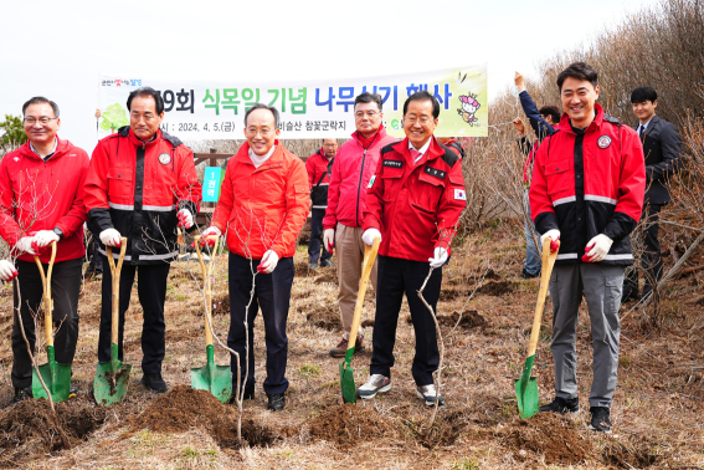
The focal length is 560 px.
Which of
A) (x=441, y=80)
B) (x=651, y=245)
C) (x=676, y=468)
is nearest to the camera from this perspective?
(x=676, y=468)

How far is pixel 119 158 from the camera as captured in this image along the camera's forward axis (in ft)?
12.7

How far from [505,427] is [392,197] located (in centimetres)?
156

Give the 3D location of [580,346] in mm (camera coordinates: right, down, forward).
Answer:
(2057, 1001, 5132)

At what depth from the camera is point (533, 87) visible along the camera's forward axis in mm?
17461

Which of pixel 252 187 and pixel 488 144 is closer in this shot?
pixel 252 187

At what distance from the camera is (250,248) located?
3.68m

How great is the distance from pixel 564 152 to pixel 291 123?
20.1 feet

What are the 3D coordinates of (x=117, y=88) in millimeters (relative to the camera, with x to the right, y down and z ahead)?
(-3730, -2319, 8845)

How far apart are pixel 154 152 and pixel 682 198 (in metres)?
4.72

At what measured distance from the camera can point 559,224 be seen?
339 cm

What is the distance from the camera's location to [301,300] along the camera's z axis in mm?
7180

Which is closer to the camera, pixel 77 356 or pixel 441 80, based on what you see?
pixel 77 356

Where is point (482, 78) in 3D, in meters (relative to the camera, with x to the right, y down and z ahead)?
(1.86, -2.22, 8.07)

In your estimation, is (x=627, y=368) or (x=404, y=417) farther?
(x=627, y=368)

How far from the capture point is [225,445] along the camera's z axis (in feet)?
10.2

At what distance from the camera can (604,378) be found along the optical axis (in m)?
3.26

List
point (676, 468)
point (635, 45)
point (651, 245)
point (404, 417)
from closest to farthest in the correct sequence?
point (676, 468) < point (404, 417) < point (651, 245) < point (635, 45)

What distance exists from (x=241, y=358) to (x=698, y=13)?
8.16 m

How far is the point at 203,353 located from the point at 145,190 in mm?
1975

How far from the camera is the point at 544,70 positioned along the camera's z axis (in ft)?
57.9

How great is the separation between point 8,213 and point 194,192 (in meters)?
1.25

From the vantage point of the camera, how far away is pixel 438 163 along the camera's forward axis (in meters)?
3.67
